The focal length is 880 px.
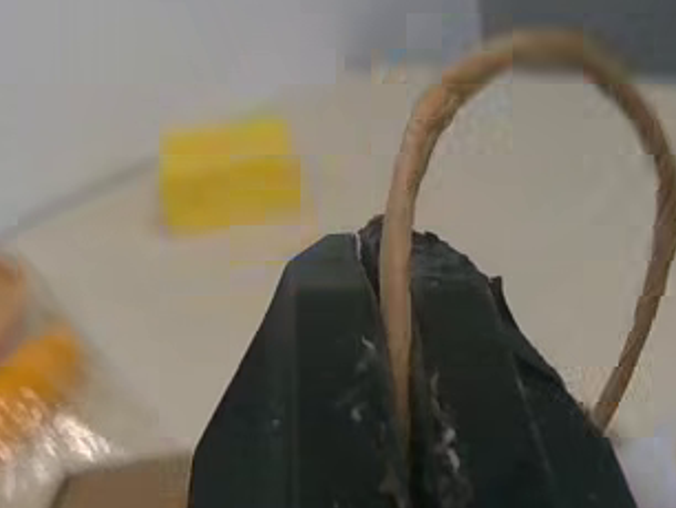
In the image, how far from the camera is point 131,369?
1.578 feet

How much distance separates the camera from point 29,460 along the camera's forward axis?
41.5 centimetres

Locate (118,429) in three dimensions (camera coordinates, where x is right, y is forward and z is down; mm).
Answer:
(-110, 434, 87)

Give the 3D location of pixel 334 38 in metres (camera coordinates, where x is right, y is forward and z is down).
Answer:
(-0.005, 0.885, -0.222)

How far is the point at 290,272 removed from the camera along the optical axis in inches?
3.11

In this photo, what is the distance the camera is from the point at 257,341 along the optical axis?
0.076 meters

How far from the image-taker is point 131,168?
74.1 centimetres

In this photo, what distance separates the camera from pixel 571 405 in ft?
0.221

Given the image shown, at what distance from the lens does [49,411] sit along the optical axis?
0.437 metres

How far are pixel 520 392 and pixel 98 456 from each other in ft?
1.259

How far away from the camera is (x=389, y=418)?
0.063 m

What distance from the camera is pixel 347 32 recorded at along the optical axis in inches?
35.29

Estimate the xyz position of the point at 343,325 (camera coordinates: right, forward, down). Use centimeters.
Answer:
(0.0, 7.1, 0.6)
